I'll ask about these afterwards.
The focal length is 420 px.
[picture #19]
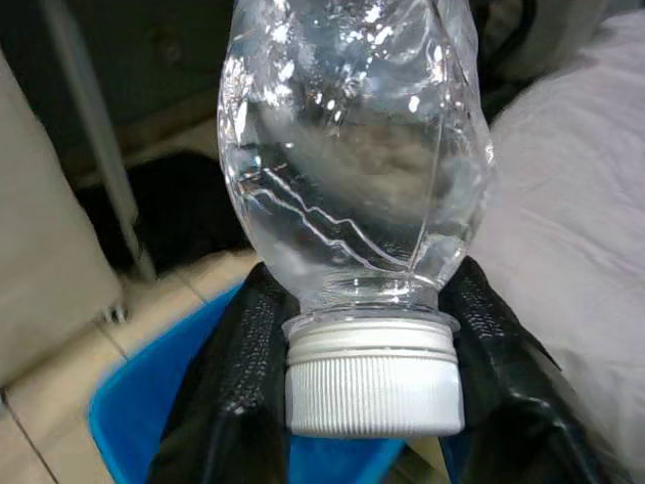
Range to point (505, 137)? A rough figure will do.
23 inches
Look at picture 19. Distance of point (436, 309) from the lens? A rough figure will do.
3 inches
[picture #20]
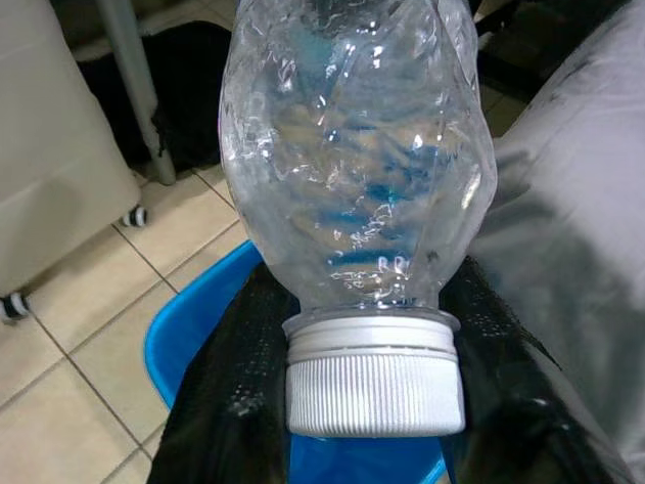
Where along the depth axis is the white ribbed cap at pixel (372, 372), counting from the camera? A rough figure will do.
2 inches
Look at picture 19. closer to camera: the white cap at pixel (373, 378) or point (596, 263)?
The white cap at pixel (373, 378)
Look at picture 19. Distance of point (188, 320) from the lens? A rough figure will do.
20 inches
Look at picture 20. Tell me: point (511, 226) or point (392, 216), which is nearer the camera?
Point (392, 216)
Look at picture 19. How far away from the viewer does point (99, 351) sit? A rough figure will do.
34 inches
